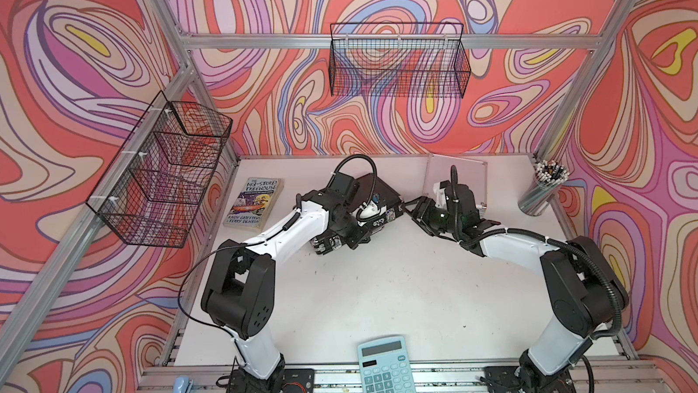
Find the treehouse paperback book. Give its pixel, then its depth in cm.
(256, 201), 105.4 cm
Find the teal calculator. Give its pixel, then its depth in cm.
(386, 376), 74.2 cm
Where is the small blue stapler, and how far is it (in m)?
(182, 385), 0.720 m
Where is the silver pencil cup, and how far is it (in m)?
(549, 176), 0.926 m
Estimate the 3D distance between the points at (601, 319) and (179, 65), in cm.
114.4
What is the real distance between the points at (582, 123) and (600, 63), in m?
0.18
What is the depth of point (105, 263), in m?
0.67
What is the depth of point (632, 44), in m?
0.83
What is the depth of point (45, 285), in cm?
52.0
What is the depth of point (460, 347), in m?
0.81
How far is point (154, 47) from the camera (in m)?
0.82
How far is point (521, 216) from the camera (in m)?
1.06
